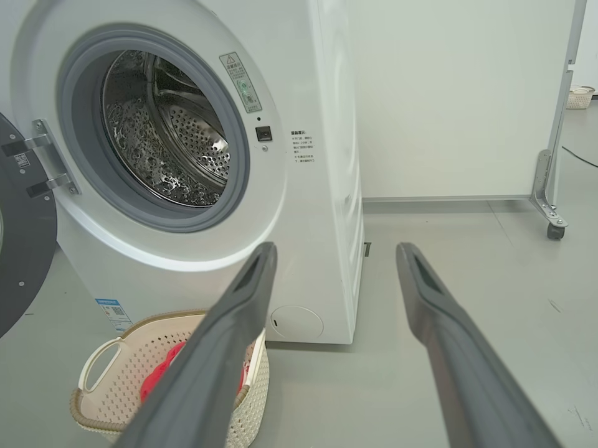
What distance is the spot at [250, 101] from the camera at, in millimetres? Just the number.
420
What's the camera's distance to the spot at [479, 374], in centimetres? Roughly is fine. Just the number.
6
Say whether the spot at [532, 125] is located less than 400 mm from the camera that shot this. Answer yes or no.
no
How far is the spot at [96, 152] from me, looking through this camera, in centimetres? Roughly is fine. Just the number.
56
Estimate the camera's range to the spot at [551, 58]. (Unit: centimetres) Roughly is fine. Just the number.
73
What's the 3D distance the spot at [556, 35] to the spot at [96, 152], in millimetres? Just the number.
1073
